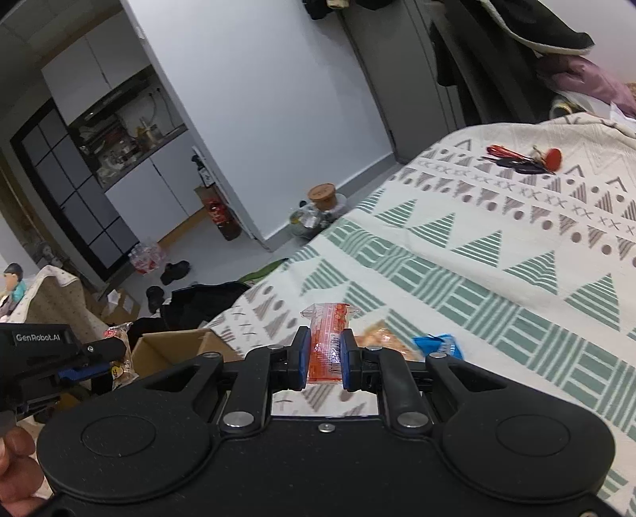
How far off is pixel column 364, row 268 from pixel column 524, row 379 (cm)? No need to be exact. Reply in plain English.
Straight line: 27 cm.

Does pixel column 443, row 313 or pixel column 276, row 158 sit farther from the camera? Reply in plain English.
Looks like pixel column 276, row 158.

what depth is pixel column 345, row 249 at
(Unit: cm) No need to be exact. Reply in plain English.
Depth: 47 cm.

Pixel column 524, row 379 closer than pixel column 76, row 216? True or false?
true

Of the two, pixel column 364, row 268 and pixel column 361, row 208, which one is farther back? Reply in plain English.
The farther one is pixel column 361, row 208.

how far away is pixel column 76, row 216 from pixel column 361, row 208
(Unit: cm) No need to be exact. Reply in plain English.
Approximately 303 cm.

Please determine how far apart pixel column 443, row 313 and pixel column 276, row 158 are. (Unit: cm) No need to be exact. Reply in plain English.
The distance is about 123 cm.

